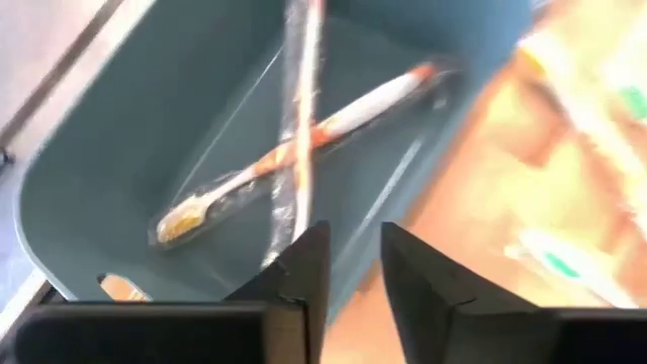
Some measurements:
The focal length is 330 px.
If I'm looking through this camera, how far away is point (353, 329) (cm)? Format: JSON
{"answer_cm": 17.7}
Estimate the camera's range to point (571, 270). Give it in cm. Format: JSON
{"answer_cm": 16.5}
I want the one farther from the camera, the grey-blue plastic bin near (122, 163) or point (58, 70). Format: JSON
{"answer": "point (58, 70)"}
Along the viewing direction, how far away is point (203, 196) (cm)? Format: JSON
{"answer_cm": 19.2}
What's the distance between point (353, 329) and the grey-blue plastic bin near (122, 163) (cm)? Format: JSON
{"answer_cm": 14.9}
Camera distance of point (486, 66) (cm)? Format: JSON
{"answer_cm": 14.5}
